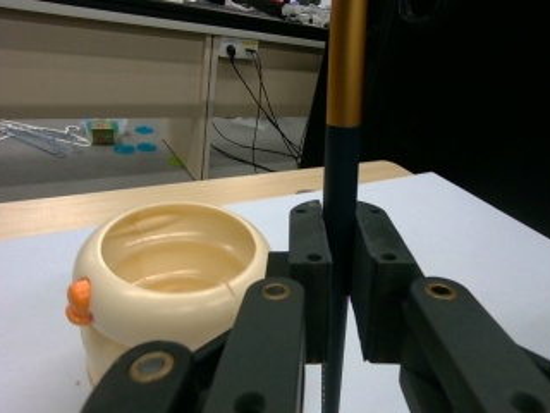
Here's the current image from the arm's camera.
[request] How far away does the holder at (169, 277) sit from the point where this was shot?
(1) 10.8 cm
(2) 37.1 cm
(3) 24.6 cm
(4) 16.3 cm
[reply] 3
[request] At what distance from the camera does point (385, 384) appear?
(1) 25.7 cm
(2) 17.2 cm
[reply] 1
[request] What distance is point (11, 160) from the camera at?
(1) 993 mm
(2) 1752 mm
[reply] 2
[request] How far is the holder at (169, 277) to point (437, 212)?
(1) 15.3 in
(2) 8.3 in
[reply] 1
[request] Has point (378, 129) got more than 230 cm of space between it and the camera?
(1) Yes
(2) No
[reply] 2
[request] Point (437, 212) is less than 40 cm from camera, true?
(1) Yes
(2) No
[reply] 2
